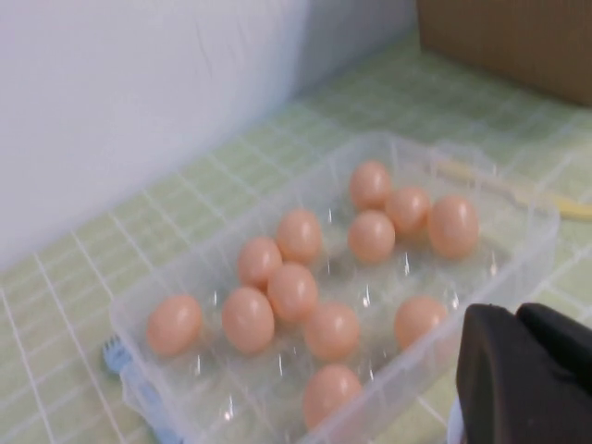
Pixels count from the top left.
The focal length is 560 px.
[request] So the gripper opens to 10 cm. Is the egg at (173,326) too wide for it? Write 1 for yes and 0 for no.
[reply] 0
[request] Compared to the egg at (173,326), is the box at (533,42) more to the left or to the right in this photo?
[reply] Right
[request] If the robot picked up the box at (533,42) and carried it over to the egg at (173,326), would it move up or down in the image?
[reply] Down
